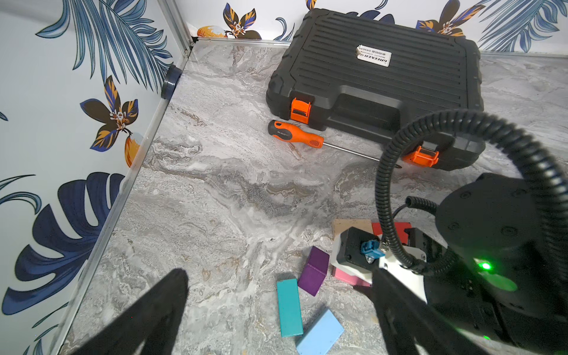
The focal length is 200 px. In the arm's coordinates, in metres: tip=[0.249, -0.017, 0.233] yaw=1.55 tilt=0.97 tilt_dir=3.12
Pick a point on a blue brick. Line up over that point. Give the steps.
Blue brick: pixel (287, 287)
Where the gripper would land: (279, 282)
Error right in the image: about 0.010 m
Error up in the image: about -0.007 m
Image right, in the arm's axes = (cos(yaw), sin(yaw)) = (cos(1.55), sin(1.55)) = (0.021, 1.000)
Image up, in the arm's axes = (-sin(yaw), cos(yaw)) = (-1.000, 0.021)
Move = error right * image right + error up * image up = 0.010 * (0.021, 1.000) + (-0.007) * (-1.000, 0.021) = (0.007, 0.010) m
New position = tip + move = (0.249, -0.017) + (0.007, 0.010) = (0.256, -0.007) m
Length of the move = sqrt(0.007^2 + 0.010^2) = 0.012 m
Lined up to begin with (within 0.02 m)? 0.012 < 0.02, so yes
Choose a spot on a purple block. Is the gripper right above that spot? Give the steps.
Purple block: pixel (314, 272)
Where the gripper would land: (279, 282)
Error right in the image: about 0.049 m
Error up in the image: about 0.011 m
Image right, in the arm's axes = (cos(yaw), sin(yaw)) = (cos(1.55), sin(1.55)) = (0.021, 1.000)
Image up, in the arm's axes = (-sin(yaw), cos(yaw)) = (-1.000, 0.021)
Move = error right * image right + error up * image up = 0.049 * (0.021, 1.000) + 0.011 * (-1.000, 0.021) = (-0.010, 0.049) m
New position = tip + move = (0.249, -0.017) + (-0.010, 0.049) = (0.239, 0.032) m
Length of the move = sqrt((-0.010)^2 + 0.049^2) = 0.050 m
Lined up (within 0.02 m)? 0.050 >= 0.02, so no
